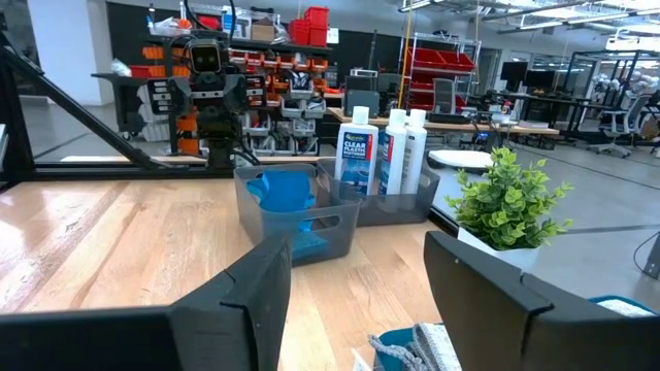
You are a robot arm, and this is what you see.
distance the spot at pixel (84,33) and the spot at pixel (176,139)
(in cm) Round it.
275 centimetres
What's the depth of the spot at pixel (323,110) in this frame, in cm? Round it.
232 centimetres
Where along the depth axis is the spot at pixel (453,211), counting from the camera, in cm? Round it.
59 centimetres
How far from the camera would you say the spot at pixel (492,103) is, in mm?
3214 millimetres
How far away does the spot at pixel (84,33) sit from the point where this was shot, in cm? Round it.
405 centimetres
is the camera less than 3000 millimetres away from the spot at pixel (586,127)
no
